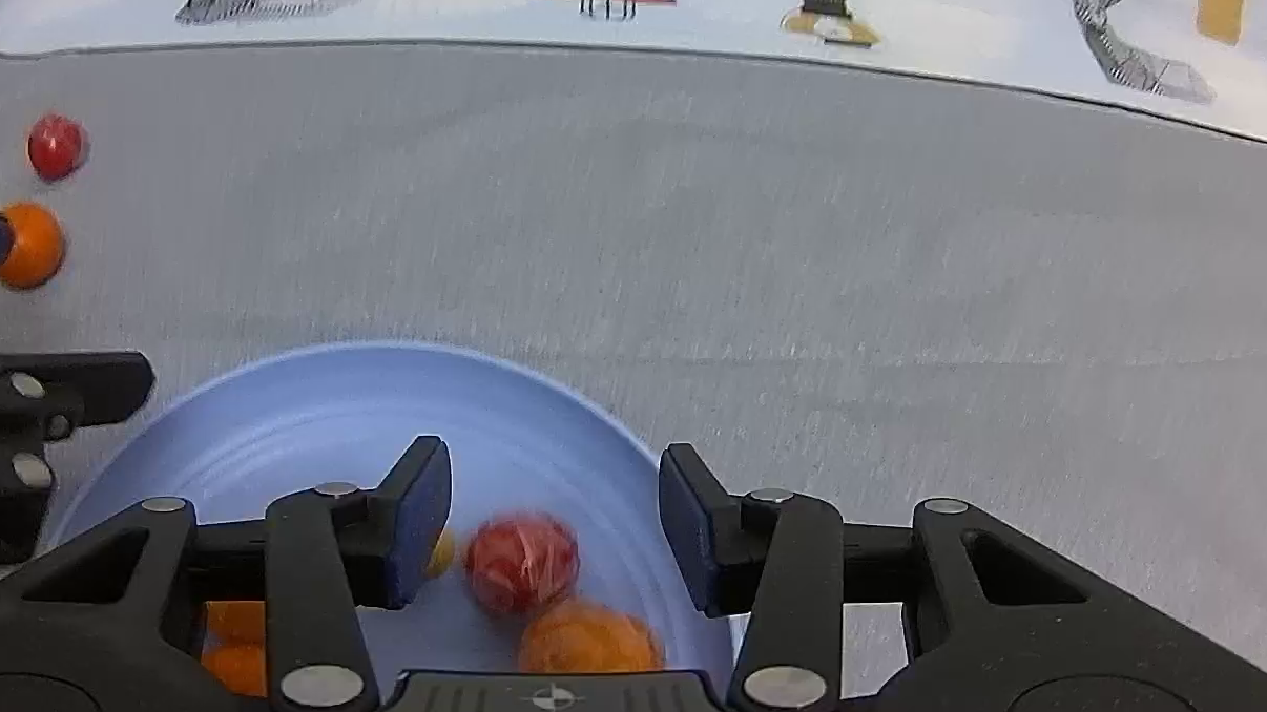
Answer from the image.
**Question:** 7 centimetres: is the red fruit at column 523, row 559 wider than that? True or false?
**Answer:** False.

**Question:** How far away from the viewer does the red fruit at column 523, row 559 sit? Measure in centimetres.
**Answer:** About 20.1 centimetres.

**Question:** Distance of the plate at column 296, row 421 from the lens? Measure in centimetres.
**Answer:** About 25.0 centimetres.

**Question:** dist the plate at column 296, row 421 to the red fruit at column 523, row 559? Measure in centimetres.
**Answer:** About 9.5 centimetres.

